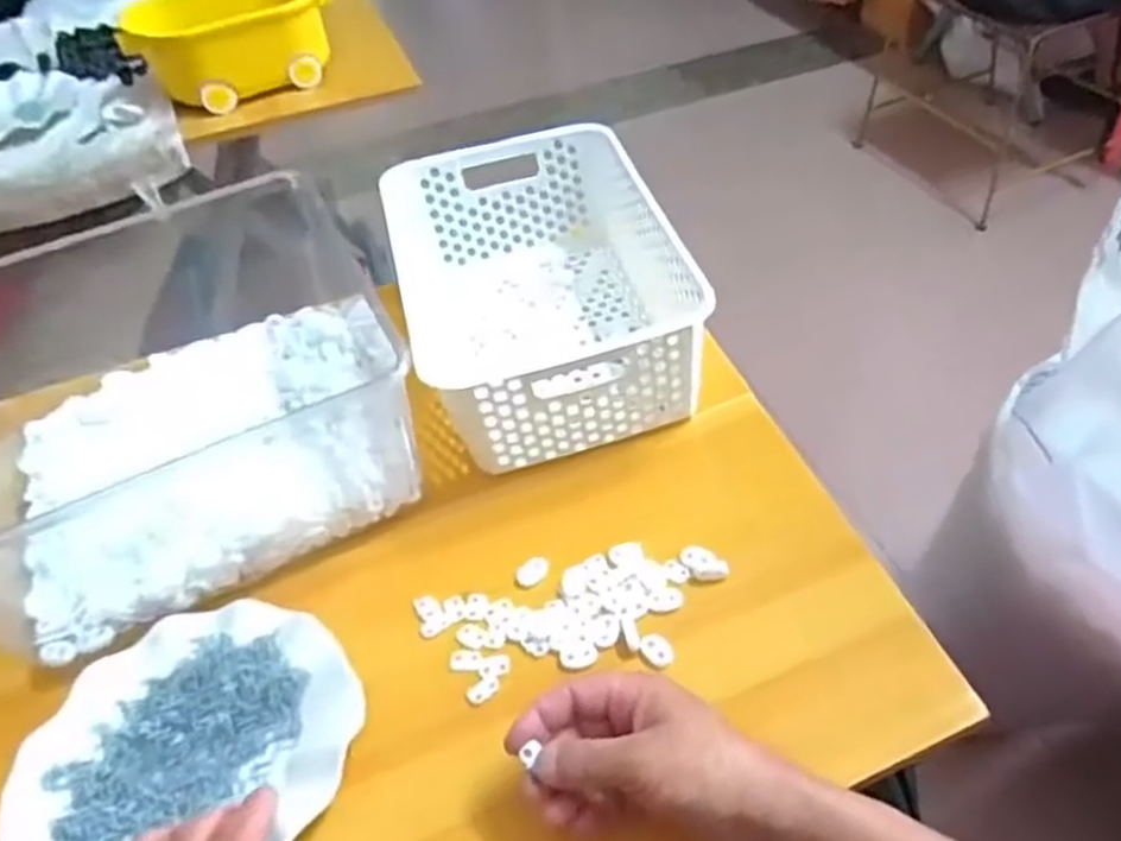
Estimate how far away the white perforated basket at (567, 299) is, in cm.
70.8
